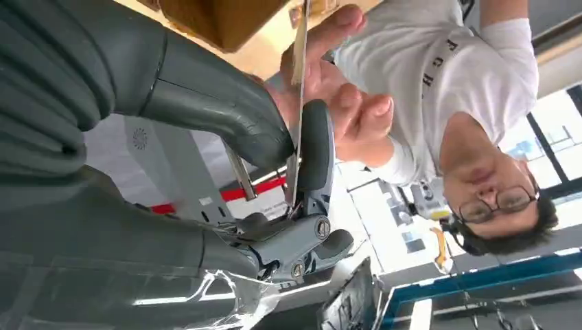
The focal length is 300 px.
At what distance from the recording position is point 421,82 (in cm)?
70.6

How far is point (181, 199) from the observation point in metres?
1.181

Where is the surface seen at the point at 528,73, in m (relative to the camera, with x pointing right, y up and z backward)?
(0.550, 0.216, -0.681)

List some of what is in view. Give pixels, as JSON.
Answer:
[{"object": "thin card", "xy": [300, 82]}]

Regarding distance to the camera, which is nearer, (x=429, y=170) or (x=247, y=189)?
(x=429, y=170)

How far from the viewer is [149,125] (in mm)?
1238

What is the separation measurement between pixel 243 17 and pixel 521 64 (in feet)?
2.398

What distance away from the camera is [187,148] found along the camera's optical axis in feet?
4.351

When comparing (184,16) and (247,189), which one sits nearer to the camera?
(184,16)

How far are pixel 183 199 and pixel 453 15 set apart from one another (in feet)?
3.514

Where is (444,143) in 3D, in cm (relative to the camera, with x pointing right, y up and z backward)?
(35.8, 5.6, -69.1)

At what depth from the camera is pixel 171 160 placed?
4.009ft

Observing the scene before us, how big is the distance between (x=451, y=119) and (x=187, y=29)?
0.648 m

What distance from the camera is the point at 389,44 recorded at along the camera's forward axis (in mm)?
740

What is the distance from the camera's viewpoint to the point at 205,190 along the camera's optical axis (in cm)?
127.5

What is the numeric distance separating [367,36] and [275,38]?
346 millimetres

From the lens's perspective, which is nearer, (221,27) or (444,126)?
(221,27)

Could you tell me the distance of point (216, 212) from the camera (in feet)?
4.095
